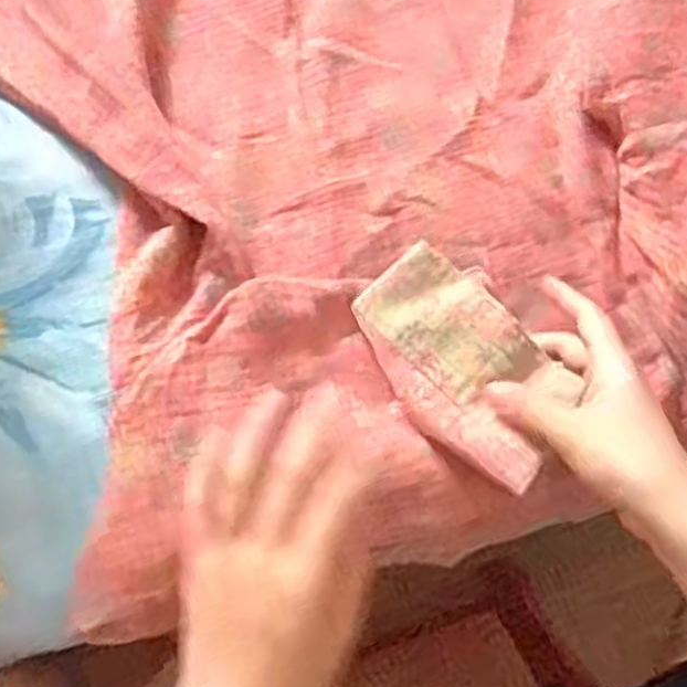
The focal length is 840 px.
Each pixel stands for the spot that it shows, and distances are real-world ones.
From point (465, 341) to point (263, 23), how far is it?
241 millimetres

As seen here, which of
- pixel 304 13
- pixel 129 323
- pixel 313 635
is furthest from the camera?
pixel 304 13

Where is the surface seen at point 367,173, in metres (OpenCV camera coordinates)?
(0.015, -0.105, 0.499)

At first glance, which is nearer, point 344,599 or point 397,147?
point 344,599

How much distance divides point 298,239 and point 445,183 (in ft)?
0.314

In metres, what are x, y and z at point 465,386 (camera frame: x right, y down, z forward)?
(0.067, 0.021, 0.460)

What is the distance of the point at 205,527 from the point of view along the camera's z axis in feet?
1.283

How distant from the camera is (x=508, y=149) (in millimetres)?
499

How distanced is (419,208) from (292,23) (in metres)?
0.147

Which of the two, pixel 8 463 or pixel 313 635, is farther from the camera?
pixel 8 463

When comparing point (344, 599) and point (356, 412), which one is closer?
point (344, 599)

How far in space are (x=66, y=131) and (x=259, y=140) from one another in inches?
4.46

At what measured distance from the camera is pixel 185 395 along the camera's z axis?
1.501 feet

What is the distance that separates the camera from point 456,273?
472mm

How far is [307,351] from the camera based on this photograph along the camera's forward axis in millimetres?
474

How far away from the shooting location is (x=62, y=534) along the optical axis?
482 millimetres

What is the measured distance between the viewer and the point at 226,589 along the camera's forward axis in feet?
1.262

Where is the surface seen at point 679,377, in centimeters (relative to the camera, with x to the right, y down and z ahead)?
(19.4, 1.7, 48.0)

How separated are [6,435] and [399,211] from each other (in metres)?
0.257

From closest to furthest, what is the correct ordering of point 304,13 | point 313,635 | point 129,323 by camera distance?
point 313,635 < point 129,323 < point 304,13

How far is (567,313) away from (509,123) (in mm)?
127

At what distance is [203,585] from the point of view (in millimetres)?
392

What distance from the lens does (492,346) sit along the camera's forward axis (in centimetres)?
45.9
